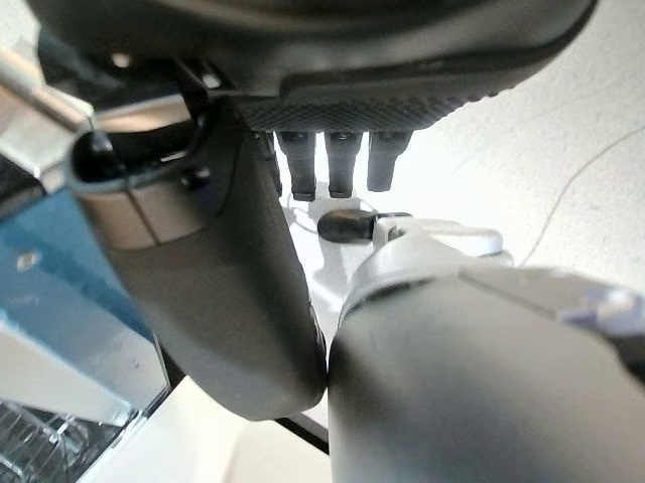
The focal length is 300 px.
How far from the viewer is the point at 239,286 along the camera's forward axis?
0.064 metres

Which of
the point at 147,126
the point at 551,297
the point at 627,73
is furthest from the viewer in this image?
the point at 627,73

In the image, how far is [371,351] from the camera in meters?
0.072

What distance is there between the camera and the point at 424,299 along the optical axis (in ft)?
0.249

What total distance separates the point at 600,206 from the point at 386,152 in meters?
0.686

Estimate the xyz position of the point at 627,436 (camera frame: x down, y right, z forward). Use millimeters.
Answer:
(45, 74, 72)

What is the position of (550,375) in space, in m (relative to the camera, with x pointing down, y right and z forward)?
(0.020, 0.037, 0.049)

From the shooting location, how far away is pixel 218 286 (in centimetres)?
6.3

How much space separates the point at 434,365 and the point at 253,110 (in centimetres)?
6.8

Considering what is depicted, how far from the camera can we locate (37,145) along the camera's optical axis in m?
0.116

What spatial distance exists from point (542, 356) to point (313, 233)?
0.648m

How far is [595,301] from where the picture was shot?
0.103 m

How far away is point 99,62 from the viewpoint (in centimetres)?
4.5

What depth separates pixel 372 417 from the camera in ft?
0.208

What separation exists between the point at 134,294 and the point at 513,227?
0.698m

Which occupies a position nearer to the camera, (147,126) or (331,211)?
(147,126)

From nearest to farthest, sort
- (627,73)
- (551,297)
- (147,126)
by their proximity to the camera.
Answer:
(147,126) → (551,297) → (627,73)

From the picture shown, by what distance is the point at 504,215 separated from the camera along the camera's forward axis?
2.012ft

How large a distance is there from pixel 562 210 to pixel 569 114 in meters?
0.176

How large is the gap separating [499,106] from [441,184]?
16.7 cm

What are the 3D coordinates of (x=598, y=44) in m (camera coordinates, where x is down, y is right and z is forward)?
(-0.359, 0.478, 0.522)

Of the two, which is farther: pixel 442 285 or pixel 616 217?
pixel 616 217

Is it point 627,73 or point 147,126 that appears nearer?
point 147,126
